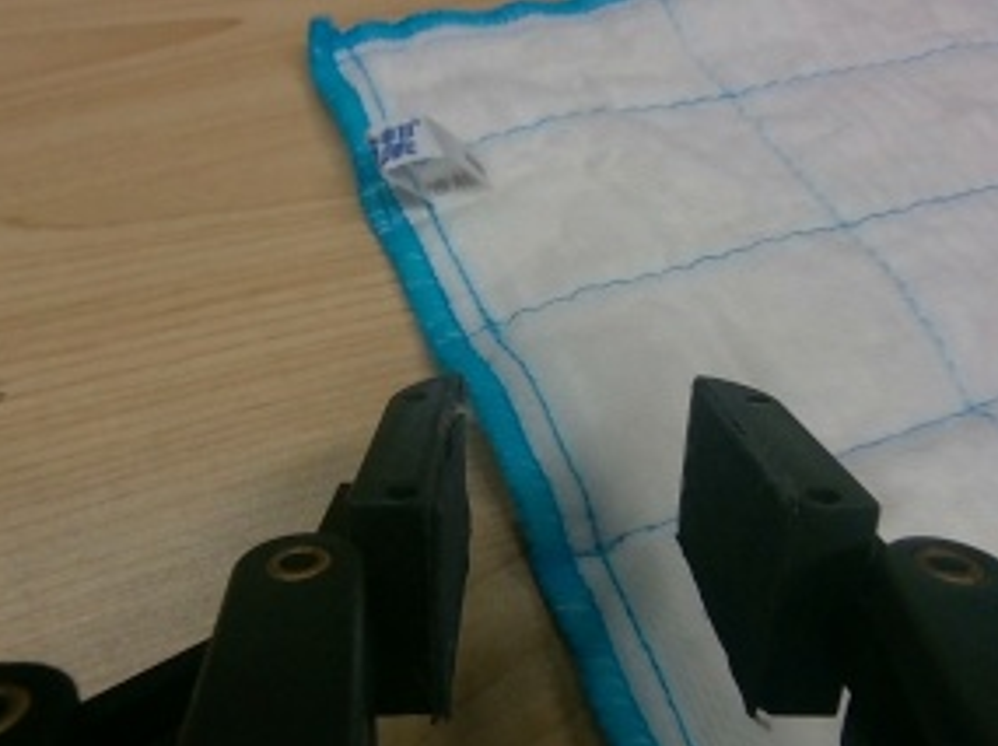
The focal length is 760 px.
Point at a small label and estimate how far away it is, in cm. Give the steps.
Location: (428, 162)
Endpoints: (384, 168), (469, 147)
Size in the image = sqrt((469 - 384)^2 + (168 - 147)^2) = 88 px
Actual size: about 2.0 cm
Depth = focal length * actual size / size in the image = 760 * 2.0 / 88 = 17.3 cm
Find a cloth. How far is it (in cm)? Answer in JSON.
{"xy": [877, 204], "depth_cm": 17.1}
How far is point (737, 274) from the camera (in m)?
0.16
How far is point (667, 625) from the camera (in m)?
0.12
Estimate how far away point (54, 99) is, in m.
0.17
